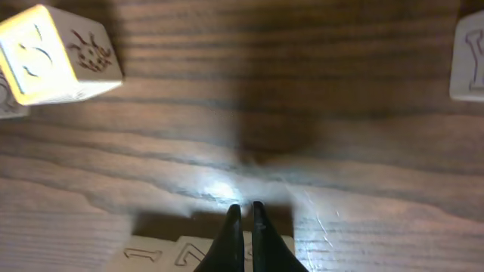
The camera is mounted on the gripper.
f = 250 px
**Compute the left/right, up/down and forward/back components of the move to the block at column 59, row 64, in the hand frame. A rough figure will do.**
I can touch the block at column 59, row 64 with my fingertips by moving 7 centimeters left, 6 centimeters up and 2 centimeters forward.

